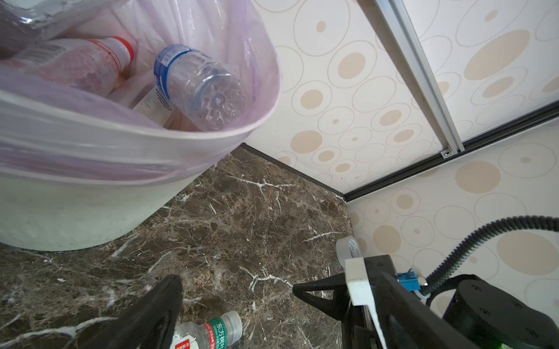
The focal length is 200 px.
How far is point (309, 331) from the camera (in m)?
0.461
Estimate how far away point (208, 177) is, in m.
0.438
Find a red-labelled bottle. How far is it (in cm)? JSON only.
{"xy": [76, 63], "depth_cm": 17.4}
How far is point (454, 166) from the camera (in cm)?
68.9
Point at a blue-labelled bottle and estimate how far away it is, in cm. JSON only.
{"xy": [196, 81], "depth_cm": 20.0}
